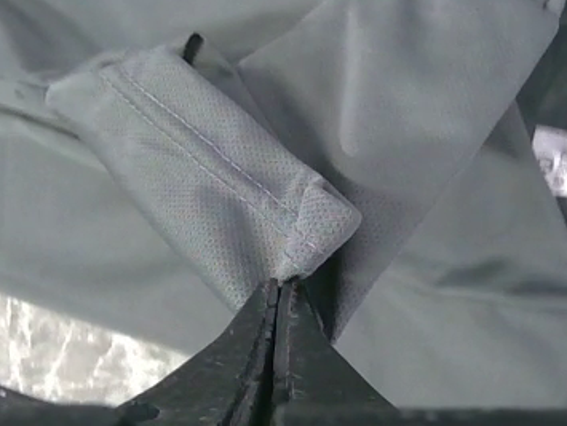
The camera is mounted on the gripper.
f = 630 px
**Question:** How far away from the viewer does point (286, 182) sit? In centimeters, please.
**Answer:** ~16.3 cm

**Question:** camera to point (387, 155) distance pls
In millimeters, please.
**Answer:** ~185 mm

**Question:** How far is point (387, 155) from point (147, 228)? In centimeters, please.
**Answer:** ~17.4 cm

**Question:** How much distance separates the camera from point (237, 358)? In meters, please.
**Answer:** ~0.097 m

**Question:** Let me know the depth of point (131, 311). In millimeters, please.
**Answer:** ~341 mm

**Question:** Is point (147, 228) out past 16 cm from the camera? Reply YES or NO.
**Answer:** YES

